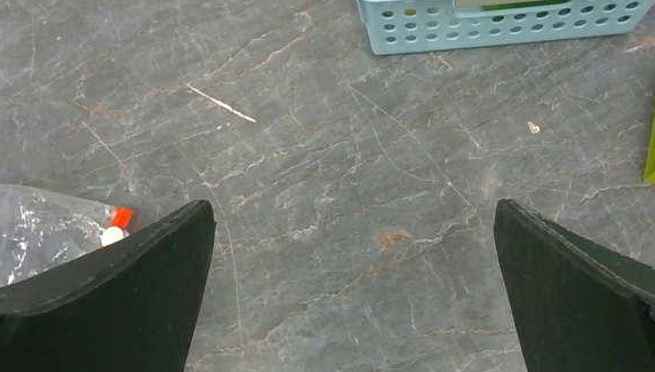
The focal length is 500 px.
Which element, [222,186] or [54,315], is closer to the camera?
[54,315]

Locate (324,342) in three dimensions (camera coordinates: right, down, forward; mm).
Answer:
(-1, 96, 311)

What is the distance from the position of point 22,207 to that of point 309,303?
0.764 ft

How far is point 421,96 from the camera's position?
353 mm

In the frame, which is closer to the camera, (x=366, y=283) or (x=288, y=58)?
(x=366, y=283)

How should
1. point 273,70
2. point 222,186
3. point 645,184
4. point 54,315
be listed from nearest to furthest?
point 54,315
point 645,184
point 222,186
point 273,70

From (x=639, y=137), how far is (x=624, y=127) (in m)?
0.011

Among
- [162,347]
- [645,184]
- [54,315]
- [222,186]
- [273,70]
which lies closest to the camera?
[54,315]

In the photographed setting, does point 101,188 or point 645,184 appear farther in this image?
point 101,188

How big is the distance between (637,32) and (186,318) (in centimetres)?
36.5

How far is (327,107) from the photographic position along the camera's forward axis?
1.195 ft

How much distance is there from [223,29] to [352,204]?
0.188 meters

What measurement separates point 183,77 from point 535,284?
13.57 inches

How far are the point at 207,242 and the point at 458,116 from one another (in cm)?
24.2

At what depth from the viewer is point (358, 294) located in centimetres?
31.6

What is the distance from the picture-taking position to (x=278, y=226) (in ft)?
1.119

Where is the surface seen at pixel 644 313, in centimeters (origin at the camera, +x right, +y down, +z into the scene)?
(4.7, 1.9, 7.1)

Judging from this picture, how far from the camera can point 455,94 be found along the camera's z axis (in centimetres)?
34.9

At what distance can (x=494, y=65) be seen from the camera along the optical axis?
0.350m

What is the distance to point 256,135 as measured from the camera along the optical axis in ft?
1.204

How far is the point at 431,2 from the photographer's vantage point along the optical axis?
0.989ft

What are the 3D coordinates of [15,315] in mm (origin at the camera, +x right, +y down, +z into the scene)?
(-41, 17, 69)

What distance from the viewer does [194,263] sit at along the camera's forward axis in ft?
0.447
